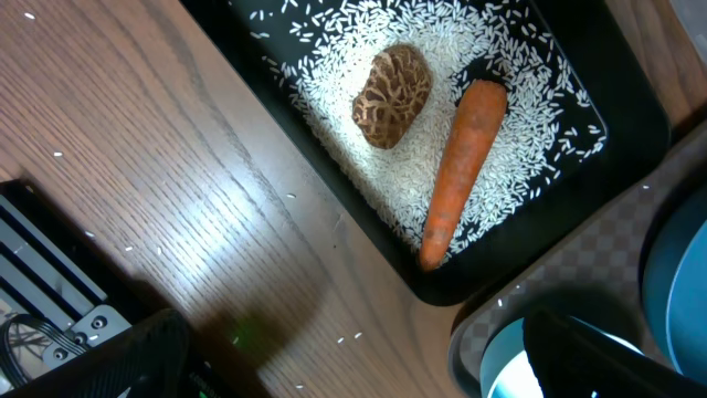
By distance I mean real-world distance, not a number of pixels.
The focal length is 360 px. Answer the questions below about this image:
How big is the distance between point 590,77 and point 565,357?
220mm

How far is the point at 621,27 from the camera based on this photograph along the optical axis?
0.24 metres

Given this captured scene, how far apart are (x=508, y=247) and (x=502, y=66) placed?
0.402 ft

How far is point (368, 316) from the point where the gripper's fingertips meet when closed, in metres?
0.19

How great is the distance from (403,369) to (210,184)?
211 mm

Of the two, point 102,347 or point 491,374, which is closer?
point 102,347

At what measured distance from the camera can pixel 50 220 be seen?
25.2cm

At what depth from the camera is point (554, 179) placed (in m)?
0.26

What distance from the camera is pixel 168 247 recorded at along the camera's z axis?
26.5 cm

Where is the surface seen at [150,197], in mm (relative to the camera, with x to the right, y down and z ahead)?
(-148, -2, 257)

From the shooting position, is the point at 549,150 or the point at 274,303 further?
the point at 274,303

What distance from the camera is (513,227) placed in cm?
25.9

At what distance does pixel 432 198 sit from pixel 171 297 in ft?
0.69

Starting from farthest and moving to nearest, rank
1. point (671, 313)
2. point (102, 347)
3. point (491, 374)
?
1. point (671, 313)
2. point (491, 374)
3. point (102, 347)

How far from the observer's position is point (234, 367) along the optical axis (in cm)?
28.7

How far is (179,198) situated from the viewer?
257mm

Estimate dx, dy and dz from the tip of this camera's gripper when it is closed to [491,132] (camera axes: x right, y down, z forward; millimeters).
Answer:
(83, -75, 124)

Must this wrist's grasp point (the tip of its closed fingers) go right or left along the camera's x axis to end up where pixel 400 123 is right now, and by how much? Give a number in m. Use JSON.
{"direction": "right", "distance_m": 0.028}

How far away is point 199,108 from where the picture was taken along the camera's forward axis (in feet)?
0.80

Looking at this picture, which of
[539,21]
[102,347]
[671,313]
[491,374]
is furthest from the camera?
[671,313]

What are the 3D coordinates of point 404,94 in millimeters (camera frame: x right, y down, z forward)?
(30, -64, 218)

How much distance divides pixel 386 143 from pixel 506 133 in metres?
0.09

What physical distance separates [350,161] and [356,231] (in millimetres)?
52

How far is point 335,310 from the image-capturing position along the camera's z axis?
0.912 feet

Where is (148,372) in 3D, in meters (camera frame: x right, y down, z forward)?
(-0.046, 0.038, 0.079)

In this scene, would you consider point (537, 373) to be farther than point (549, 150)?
No

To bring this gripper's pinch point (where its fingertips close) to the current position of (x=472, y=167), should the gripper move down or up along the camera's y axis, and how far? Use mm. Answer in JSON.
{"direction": "up", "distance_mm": 54}
